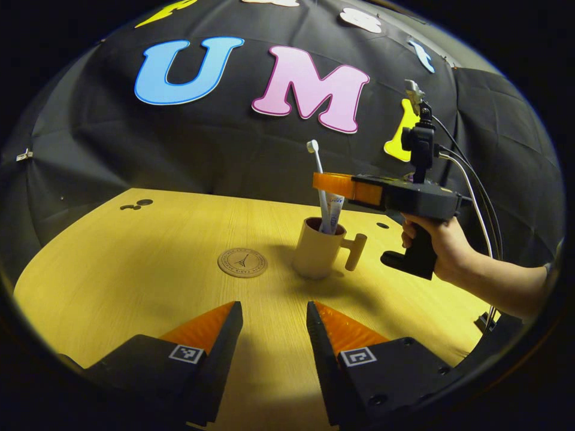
Q: Tell me how far it is between the desktop near <148, 262> and the peg-like handle near <355, 251>.
A: The desktop near <148, 262> and the peg-like handle near <355, 251> are 14.4 inches apart.
Q: i need the depth for the peg-like handle near <355, 251>
A: The camera sees the peg-like handle near <355, 251> at a depth of 12.6 inches.
Q: Depth order question: does the surface at <156, 190> come after the desktop near <148, 262> going away from the camera?
A: yes
Q: distance between the toothpaste near <333, 213> and the cup near <317, 251>?
A: The Euclidean distance from the toothpaste near <333, 213> to the cup near <317, 251> measures 3.0 inches.
Q: Where along the depth axis is the cup near <317, 251>, counting from the camera?
A: The distance between the camera and the cup near <317, 251> comes out to 12.1 inches.
Q: How far is the toothpaste near <333, 213> from me, looking through this camera?
A: Looking through the camera, the toothpaste near <333, 213> is about 12.3 inches away.
